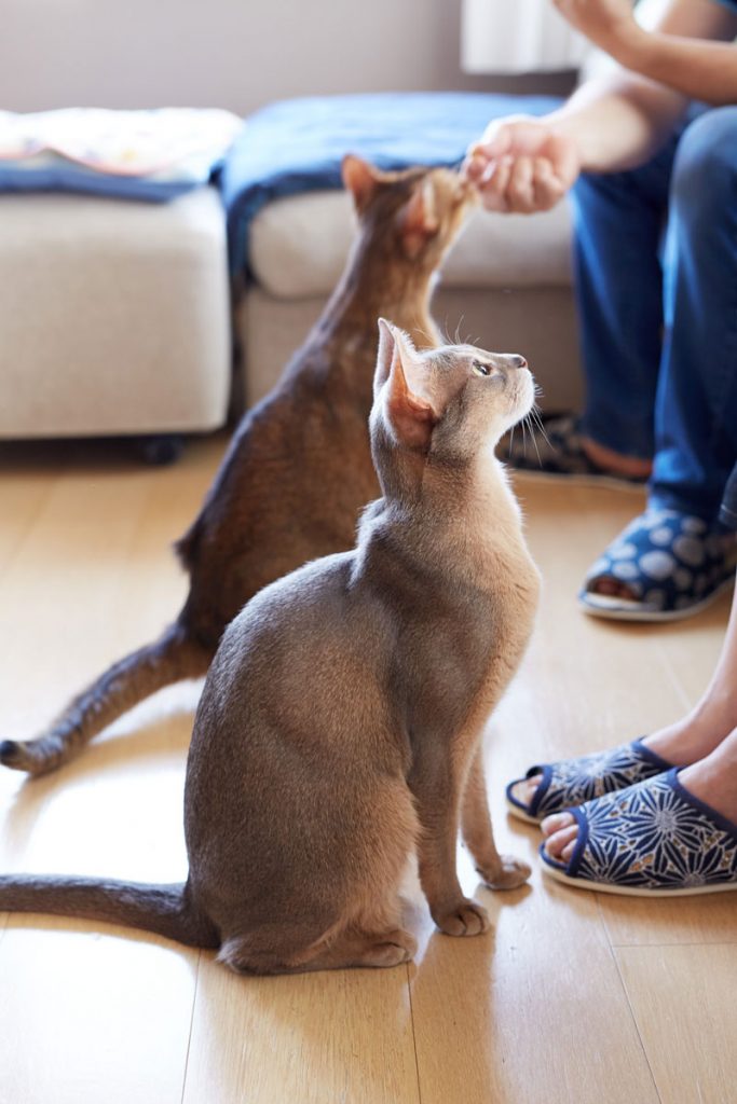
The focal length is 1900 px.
Prompt: Can you tell me which is farther away, the blue patterned slipper at x=586, y=780 or the white sofa at x=465, y=302?
Response: The white sofa sits farther back.

Prompt: Along the viewing direction, how far away is the spot at x=207, y=897, in centimeters?
Response: It's about 184 cm away.

Prompt: Taking depth into account, what's the distance between the blue patterned slipper at x=586, y=780 and the spot at x=207, y=897, in centimeters?
Response: Around 45 cm.

Prompt: What's the distance to the spot at x=417, y=188 from the camera position, in centimeters?
Response: It's roughly 225 cm from the lens.

Prompt: What depth would a depth sensor at the camera report for the spot at x=208, y=747, in centimeters?
Response: I'd say 182 cm.

Prompt: Tell me the distance from the camera to the spot at x=446, y=550. (in centimeters)
Response: Roughly 181 cm from the viewpoint.

